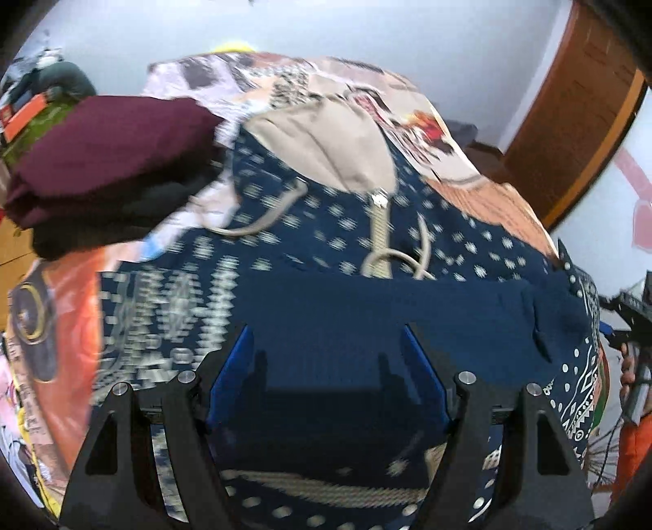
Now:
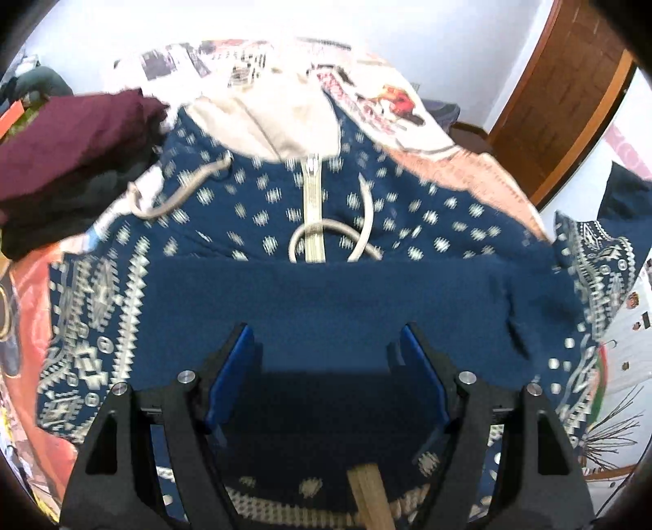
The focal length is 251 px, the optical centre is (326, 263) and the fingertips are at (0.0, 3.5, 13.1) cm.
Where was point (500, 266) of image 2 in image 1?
[525, 287]
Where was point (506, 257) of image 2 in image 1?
[531, 281]
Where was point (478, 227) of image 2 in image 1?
[509, 257]
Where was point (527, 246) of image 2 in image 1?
[547, 274]
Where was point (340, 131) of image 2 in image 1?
[395, 165]
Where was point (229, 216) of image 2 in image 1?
[313, 241]
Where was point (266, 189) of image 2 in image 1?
[342, 218]
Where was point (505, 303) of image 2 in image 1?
[530, 317]
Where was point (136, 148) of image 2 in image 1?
[197, 161]
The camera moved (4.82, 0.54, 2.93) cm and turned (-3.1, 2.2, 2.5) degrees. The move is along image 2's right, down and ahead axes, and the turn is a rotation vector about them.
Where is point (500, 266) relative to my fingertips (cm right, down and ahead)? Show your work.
In image 1: (525, 287)
Lens distortion: too large to triangulate
Depth by eye ~ 15.0 cm
Right of the camera ~ 12.6 cm
Down from the camera ~ 0.2 cm
Offset = (right, down, depth) - fingertips = (12.6, 0.2, 15.0) - (0.0, 3.5, 13.1) = (12.6, -3.3, 1.9) cm
Between the fingers? no
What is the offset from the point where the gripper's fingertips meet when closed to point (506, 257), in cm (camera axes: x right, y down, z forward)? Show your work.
In image 1: (531, 281)
Lens distortion: too large to triangulate
Depth by eye ~ 15.8 cm
Right of the camera ~ 14.0 cm
Down from the camera ~ -0.5 cm
Offset = (right, down, depth) - fingertips = (14.0, -0.5, 15.8) - (0.0, 3.5, 13.1) = (14.0, -4.0, 2.7) cm
Between the fingers? no
